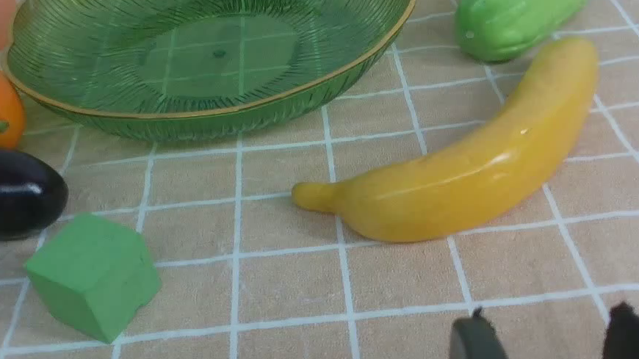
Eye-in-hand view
The distance between the lens and the spot at (529, 319) is 26.4 centimetres.
The banana at (464, 161) sits 28.7 centimetres from the camera.
In this image, the depth of the spot at (558, 59) is roughly 34.4 centimetres.
Straight-line distance, the spot at (548, 131) to the banana at (464, 161): 4.4 centimetres.
The spot at (189, 293) sits 28.8 centimetres from the camera.
Of the spot at (333, 208) and the spot at (302, 74), the camera is farther from the spot at (302, 74).
The depth of the spot at (548, 131) is 30.1 centimetres.
The camera is separated from the spot at (410, 230) by 28.8 centimetres.
